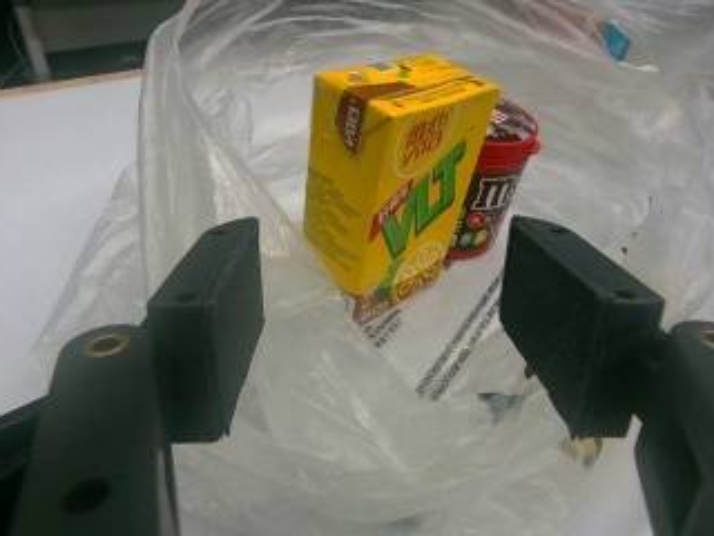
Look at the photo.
| est. distance the yellow juice carton at (393, 168) to pixel (110, 222) | 15.8 centimeters. |
| sensor-to-yellow juice carton at (393, 168) distance | 17.4 centimeters. |
| viewer distance to the red-lidded candy cup at (491, 184) | 24.0 centimeters. |
| depth to pixel (3, 445) | 6.4 centimeters. |
| straight-line distance pixel (512, 425) to the red-lidded candy cup at (491, 184) | 13.3 centimeters. |
| pixel (110, 222) z distance from camera | 24.7 centimeters. |
| pixel (18, 186) z-depth | 27.8 centimeters. |
| camera depth of pixel (445, 48) | 30.2 centimeters. |
